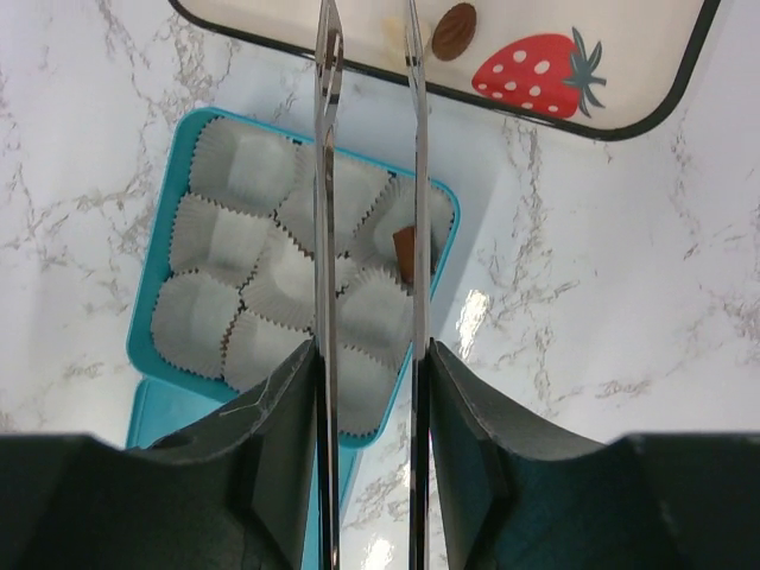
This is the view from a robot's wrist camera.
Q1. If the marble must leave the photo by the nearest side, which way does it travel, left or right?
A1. Right.

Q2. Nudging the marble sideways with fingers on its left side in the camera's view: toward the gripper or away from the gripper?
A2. Away from the gripper.

